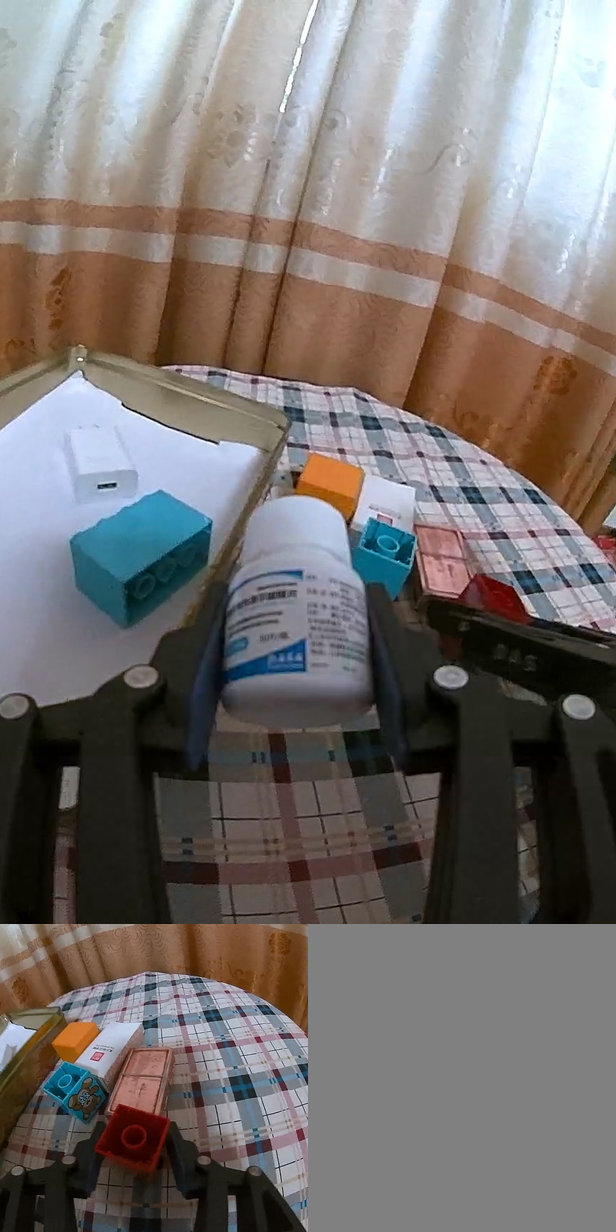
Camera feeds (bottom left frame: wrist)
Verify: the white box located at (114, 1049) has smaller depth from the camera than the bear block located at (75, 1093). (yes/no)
no
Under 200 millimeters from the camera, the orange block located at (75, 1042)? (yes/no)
yes
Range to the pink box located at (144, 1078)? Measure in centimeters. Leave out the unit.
14.2
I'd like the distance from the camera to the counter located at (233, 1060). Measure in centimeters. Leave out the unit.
15.7
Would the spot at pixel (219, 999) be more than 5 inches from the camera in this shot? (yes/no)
yes
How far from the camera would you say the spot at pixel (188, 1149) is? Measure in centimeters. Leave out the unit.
8.7
